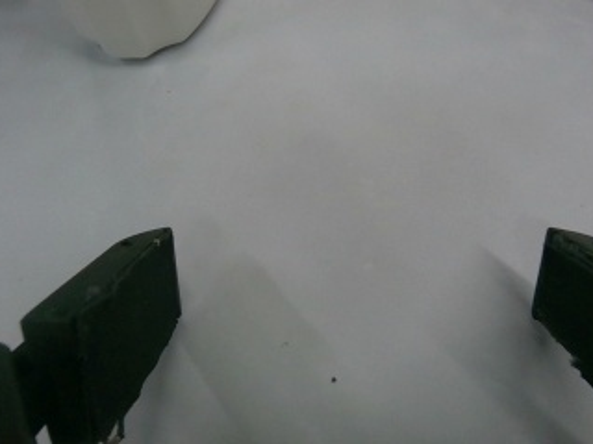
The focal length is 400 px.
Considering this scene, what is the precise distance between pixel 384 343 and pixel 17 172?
123mm

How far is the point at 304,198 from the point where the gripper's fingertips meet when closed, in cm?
2.0

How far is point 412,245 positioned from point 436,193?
1.9 centimetres

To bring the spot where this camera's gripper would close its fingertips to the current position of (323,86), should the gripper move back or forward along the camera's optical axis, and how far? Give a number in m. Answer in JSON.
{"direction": "forward", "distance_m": 0.026}

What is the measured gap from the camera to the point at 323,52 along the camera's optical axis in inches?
5.72

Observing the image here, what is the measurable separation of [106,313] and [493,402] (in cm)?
8.4

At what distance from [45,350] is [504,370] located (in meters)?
0.09

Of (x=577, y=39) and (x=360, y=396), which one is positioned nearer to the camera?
(x=360, y=396)

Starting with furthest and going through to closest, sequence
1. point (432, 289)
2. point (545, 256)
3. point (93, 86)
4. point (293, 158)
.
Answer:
point (93, 86), point (293, 158), point (432, 289), point (545, 256)

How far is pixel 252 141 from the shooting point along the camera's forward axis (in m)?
0.13

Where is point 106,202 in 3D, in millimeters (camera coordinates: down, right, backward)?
(-6, -57, -124)

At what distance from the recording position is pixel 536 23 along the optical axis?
0.14 meters

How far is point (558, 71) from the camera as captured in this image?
13.3 cm

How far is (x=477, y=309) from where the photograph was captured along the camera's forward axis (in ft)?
0.33

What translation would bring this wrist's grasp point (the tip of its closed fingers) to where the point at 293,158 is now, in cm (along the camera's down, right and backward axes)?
(-2.6, -1.6, -1.4)

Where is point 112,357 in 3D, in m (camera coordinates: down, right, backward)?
(0.022, -0.029, -0.065)

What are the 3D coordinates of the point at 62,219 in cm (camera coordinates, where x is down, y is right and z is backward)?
(-0.1, -6.9, -12.3)

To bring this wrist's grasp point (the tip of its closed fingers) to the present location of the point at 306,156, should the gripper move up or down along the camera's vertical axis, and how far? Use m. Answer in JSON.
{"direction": "up", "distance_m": 0.027}

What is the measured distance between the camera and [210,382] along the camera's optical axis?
98mm

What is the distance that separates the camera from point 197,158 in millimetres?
129

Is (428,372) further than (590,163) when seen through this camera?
No

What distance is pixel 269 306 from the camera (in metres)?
0.10

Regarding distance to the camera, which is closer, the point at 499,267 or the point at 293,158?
the point at 499,267

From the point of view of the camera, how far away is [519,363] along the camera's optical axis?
0.09 m

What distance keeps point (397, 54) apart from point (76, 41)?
0.12m

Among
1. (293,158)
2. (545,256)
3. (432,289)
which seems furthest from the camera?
(293,158)

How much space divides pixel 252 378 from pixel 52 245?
0.230 feet
